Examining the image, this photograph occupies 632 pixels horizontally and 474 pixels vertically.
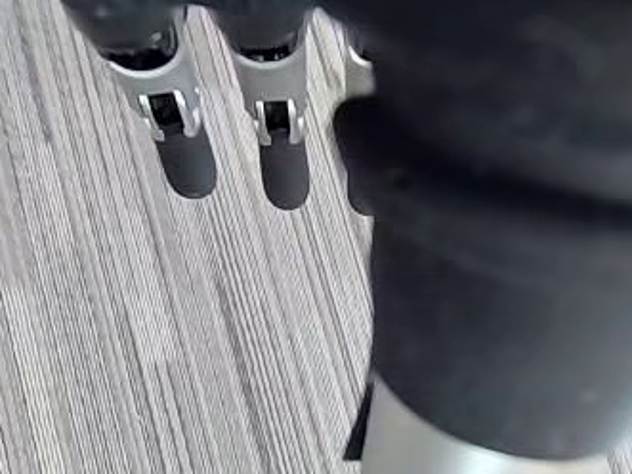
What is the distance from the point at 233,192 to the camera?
715 mm

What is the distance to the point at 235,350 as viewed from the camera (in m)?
0.648

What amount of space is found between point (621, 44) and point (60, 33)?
2.427ft

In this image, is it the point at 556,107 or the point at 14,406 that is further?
the point at 14,406

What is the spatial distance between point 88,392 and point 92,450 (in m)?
0.055

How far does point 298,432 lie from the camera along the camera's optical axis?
647 mm

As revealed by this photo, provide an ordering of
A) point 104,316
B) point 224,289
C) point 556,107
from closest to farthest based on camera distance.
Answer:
1. point 556,107
2. point 104,316
3. point 224,289

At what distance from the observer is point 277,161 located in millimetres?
194

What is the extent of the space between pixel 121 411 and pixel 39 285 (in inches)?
5.81

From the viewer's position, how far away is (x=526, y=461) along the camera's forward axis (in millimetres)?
57

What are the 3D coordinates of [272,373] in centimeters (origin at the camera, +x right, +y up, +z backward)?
(-5.0, -15.8, -65.7)

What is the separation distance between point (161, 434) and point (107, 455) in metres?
0.053

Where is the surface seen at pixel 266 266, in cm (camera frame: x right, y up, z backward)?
(-5.9, -3.7, -70.1)

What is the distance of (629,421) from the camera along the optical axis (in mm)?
61

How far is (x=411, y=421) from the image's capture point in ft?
0.197

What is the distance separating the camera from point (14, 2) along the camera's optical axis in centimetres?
67.7

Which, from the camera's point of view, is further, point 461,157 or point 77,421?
point 77,421

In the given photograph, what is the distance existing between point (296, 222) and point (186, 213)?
0.139 meters

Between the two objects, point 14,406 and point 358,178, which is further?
point 14,406

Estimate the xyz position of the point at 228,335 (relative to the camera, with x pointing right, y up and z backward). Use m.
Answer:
(-0.098, -0.112, -0.650)

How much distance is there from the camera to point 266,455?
622mm

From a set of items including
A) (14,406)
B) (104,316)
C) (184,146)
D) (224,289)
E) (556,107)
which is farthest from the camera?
(224,289)

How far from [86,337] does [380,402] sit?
1.901 feet
